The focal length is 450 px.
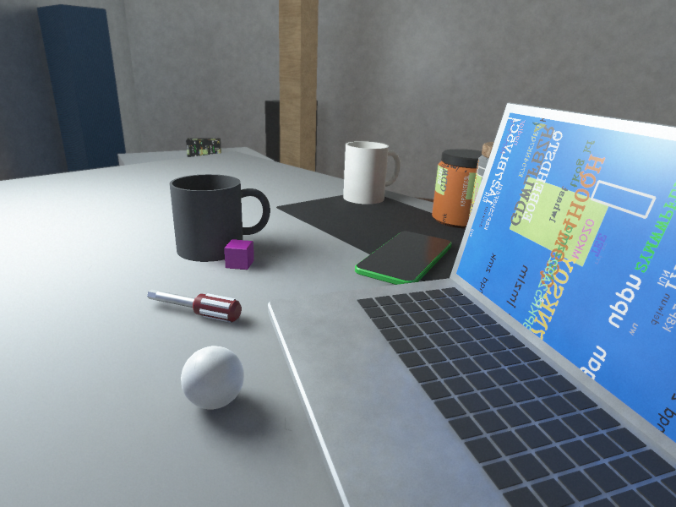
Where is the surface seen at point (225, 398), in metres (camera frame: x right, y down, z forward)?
(-0.076, 0.097, 0.306)

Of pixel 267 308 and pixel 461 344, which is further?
pixel 267 308

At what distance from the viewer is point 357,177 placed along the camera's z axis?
0.79 m

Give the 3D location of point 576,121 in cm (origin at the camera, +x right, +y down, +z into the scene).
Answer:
(19.4, -10.7, 36.9)

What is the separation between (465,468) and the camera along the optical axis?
26.6 centimetres

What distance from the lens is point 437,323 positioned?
16.36 inches

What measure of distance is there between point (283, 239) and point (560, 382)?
39.3cm

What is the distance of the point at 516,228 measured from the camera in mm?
419

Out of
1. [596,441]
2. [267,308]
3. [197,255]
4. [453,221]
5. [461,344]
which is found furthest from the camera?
[453,221]

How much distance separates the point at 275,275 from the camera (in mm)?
524

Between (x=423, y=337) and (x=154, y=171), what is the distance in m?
0.77

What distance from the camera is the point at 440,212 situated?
2.313 ft

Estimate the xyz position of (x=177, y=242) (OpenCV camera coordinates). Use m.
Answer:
(-0.198, -0.013, 0.559)

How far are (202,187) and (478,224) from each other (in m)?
0.35

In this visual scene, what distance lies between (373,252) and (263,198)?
6.23 inches

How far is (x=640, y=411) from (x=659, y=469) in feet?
0.13

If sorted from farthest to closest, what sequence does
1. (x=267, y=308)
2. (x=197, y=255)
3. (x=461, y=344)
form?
(x=197, y=255) > (x=267, y=308) > (x=461, y=344)

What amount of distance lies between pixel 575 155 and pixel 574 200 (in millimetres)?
37

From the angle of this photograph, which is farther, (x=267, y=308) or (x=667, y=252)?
(x=267, y=308)

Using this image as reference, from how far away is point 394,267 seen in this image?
535mm

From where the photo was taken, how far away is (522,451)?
28.0 centimetres

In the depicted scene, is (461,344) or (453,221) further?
(453,221)

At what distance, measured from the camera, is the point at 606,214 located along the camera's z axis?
0.34 meters
